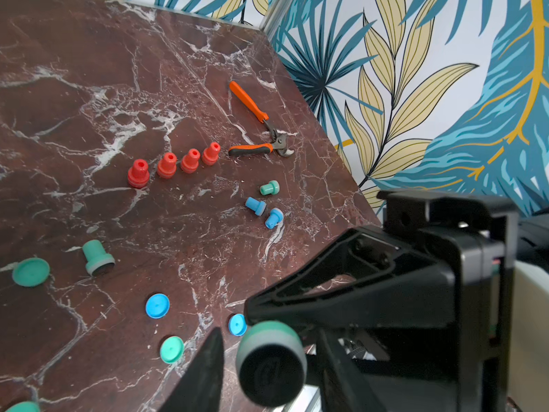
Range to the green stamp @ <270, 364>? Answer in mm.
About 82 mm.
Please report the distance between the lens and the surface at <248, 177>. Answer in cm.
45.8 cm, roughly.
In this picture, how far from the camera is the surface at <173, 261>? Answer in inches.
12.6 in, roughly.
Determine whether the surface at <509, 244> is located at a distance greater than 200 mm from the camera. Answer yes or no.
no
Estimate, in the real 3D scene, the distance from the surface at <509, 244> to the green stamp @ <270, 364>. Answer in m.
Looks like 0.099 m.
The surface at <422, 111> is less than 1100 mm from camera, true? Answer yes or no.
yes
